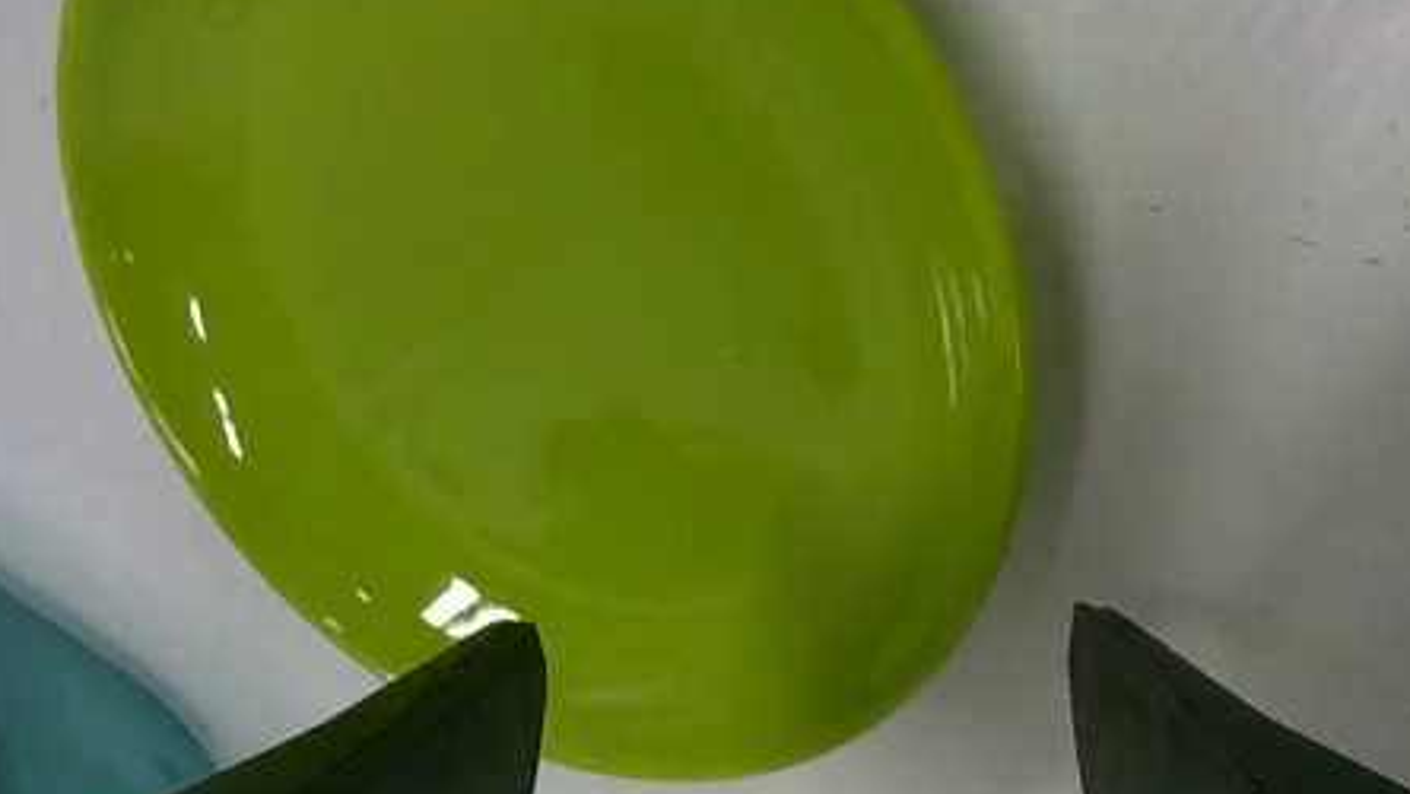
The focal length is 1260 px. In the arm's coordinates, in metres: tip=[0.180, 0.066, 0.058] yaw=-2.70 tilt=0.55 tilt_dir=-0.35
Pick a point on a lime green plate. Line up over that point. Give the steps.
Lime green plate: pixel (544, 230)
Where the gripper would land: (890, 534)
Offset right in the image: about -0.052 m
Offset up in the image: about 0.037 m
Image right, in the arm's axes = (cos(yaw), sin(yaw)) = (cos(-2.70), sin(-2.70)) = (-0.904, -0.427)
Image up, in the arm's axes = (-sin(yaw), cos(yaw)) = (0.427, -0.904)
Move = offset right * image right + offset up * image up = -0.052 * (-0.904, -0.427) + 0.037 * (0.427, -0.904) = (0.063, -0.011) m
Goal = tip + move = (0.180, 0.066) + (0.063, -0.011) = (0.243, 0.055) m
Distance to move = sqrt(0.063^2 + (-0.011)^2) = 0.064 m
Lined up to begin with (within 0.02 m)? 0.064 >= 0.02, so no
